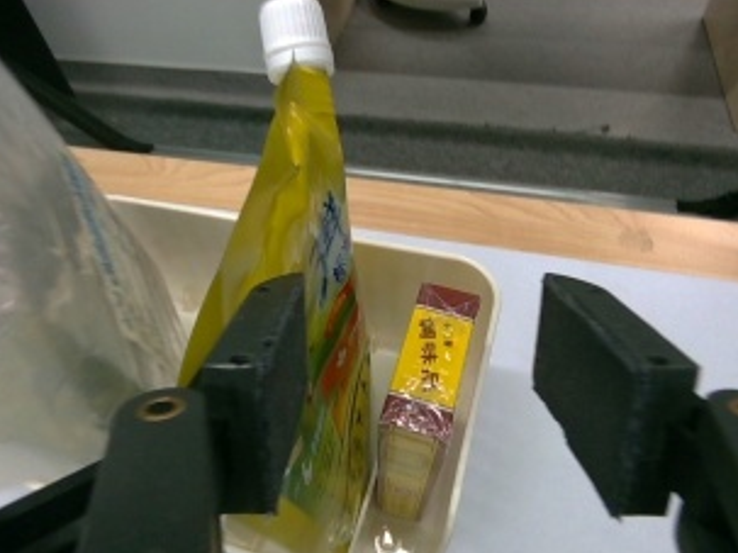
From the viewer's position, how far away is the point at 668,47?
1.525 meters

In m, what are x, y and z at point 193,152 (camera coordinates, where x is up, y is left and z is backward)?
(0.326, 0.459, -1.396)

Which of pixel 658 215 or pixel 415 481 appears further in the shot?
pixel 658 215

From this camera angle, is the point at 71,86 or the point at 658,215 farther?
the point at 71,86

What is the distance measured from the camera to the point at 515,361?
0.313m

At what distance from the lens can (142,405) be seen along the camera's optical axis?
6.7 centimetres

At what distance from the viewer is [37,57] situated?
1316 millimetres

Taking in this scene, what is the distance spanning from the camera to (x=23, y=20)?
4.075ft

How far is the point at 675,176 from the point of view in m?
1.219

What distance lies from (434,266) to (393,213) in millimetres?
171

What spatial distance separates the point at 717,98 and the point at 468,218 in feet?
4.405

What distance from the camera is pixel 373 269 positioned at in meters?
0.269

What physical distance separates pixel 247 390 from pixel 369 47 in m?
1.720

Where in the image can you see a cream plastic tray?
(434, 274)

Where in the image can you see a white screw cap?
(298, 32)

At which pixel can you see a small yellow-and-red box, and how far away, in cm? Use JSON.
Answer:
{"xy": [422, 395], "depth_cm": 17.3}

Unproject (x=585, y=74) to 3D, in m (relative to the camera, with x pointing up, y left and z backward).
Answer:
(0.568, -0.610, -1.474)

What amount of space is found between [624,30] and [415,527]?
1.773m

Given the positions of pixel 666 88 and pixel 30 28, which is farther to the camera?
pixel 666 88

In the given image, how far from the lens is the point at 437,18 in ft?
5.586
